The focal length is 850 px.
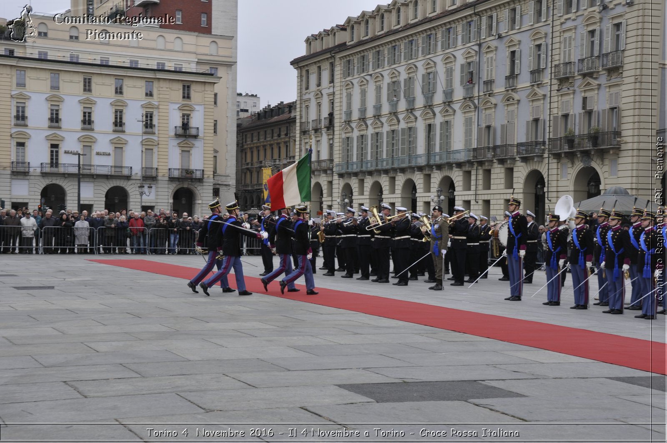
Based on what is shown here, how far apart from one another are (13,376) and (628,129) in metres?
39.9

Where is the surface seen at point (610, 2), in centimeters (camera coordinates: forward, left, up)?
(4422, -1436, 1134)

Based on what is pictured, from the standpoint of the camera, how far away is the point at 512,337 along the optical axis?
1157cm

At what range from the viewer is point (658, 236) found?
573 inches

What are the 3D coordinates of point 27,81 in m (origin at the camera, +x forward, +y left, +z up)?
(74.50, 26.70, 12.23)

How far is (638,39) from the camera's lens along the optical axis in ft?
139

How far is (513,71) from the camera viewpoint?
53.1 metres

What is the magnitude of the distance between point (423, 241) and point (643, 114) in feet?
82.0

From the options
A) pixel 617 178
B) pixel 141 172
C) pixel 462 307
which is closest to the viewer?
pixel 462 307

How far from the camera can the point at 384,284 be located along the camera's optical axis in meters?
21.1

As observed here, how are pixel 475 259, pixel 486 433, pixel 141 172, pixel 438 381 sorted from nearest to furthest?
pixel 486 433 → pixel 438 381 → pixel 475 259 → pixel 141 172

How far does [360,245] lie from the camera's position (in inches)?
872

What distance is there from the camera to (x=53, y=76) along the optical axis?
248 feet

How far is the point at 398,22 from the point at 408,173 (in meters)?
12.2

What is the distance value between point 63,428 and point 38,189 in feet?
240

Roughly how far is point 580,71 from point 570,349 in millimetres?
38943

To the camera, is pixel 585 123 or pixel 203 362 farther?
pixel 585 123

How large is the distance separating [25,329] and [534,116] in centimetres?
4339

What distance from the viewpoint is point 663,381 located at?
862 cm

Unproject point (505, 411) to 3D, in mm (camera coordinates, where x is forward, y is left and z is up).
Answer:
(6867, -1384, -1530)

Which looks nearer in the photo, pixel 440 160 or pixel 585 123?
pixel 585 123

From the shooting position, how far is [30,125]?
75125 millimetres

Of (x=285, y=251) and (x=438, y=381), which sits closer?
(x=438, y=381)
